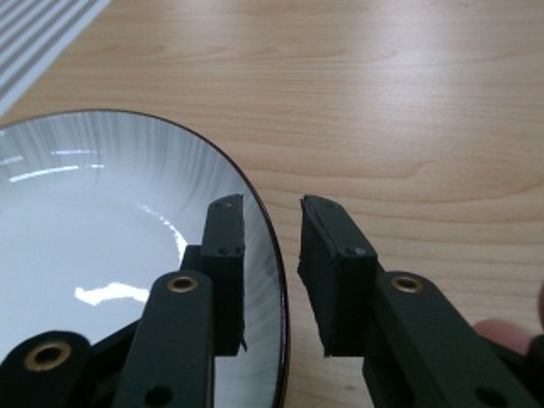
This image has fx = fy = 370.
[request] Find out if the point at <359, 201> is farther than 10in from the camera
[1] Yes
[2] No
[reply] 2
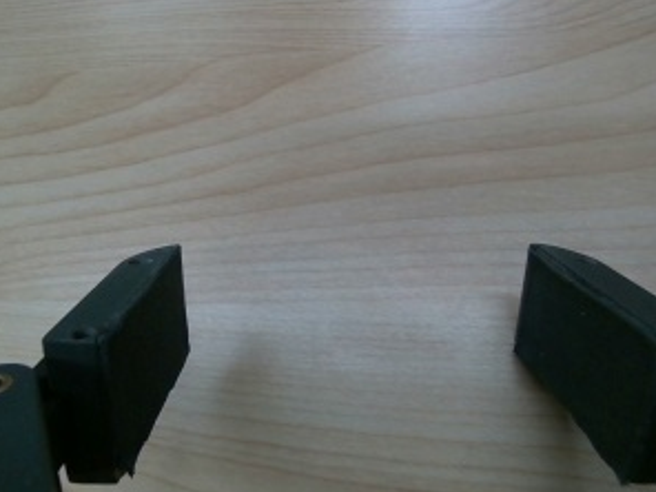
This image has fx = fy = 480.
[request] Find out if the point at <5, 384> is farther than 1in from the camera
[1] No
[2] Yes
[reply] 2
